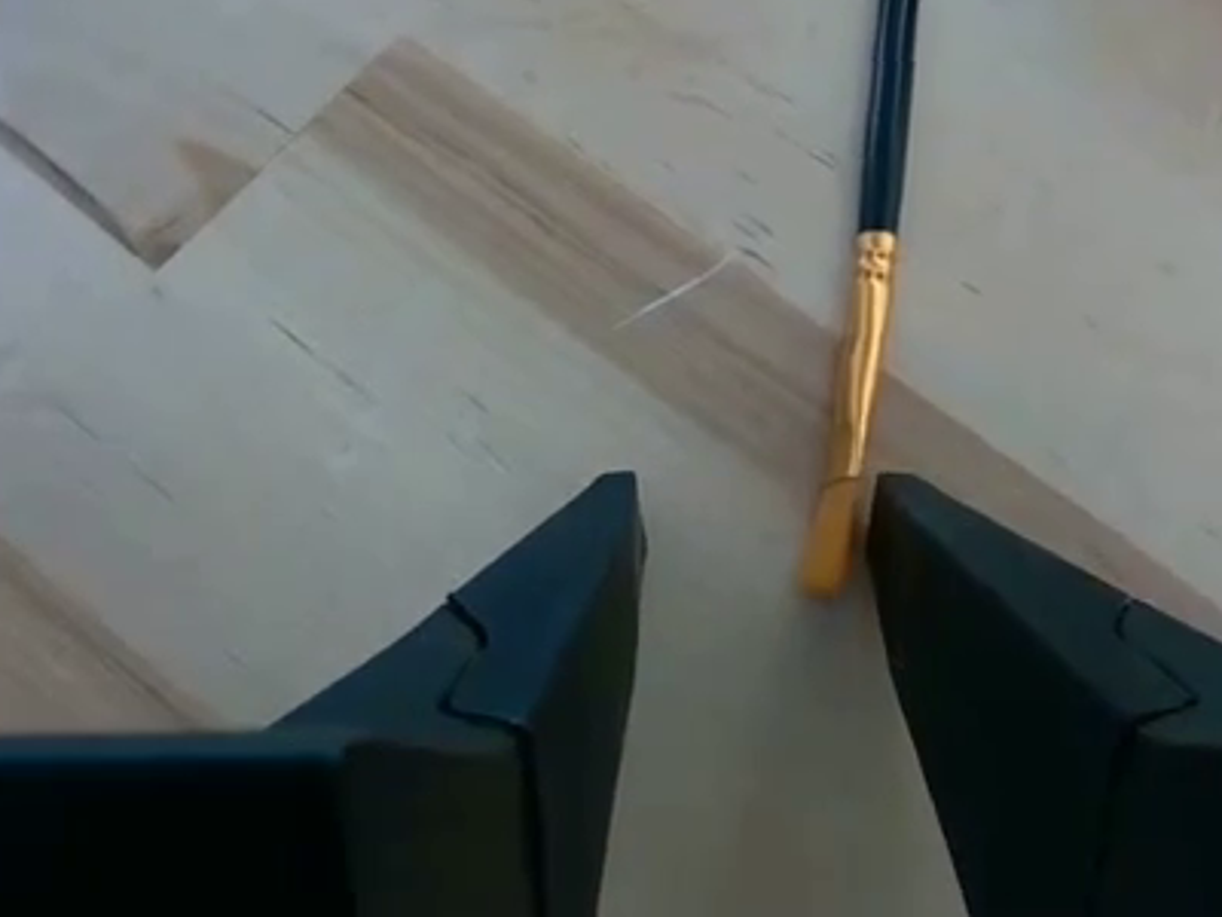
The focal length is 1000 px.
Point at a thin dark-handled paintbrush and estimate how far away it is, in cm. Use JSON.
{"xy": [887, 126], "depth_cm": 12.7}
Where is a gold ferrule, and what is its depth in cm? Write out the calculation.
Location: (859, 356)
Edge pixels: (843, 477), (881, 232)
Apparent span = √((881 - 843)² + (477 - 232)²) = 248 px
Actual span ≈ 3.0 cm
Depth = focal length · actual span / apparent span = 1000 · 3.0 / 248 = 12.1 cm
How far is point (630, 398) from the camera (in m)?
0.116
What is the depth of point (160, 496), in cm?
11.1
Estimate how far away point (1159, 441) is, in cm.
11.7
